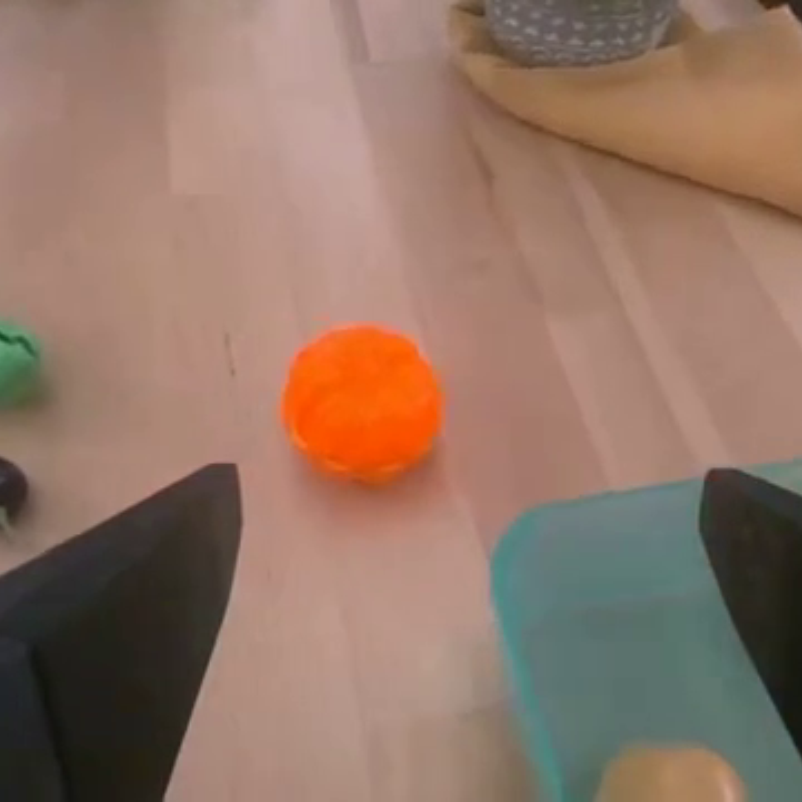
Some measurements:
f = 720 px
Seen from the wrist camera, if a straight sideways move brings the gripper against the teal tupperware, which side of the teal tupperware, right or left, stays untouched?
right
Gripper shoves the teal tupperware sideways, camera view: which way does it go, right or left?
right
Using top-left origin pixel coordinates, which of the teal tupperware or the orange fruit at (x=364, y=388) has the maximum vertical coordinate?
the teal tupperware
